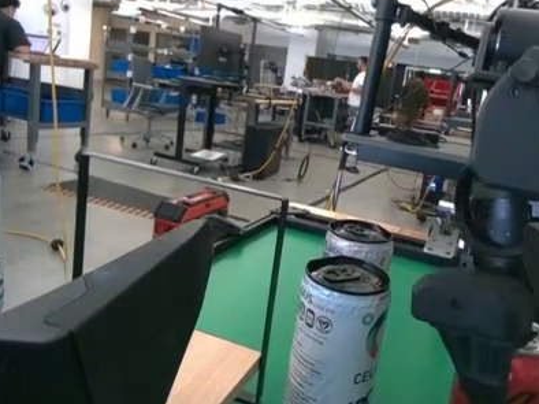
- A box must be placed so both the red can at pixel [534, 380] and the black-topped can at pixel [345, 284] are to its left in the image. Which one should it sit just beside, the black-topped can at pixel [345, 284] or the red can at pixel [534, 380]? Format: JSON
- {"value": "the red can"}
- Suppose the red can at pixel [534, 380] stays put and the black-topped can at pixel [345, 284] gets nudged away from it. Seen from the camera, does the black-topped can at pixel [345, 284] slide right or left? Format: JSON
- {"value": "left"}
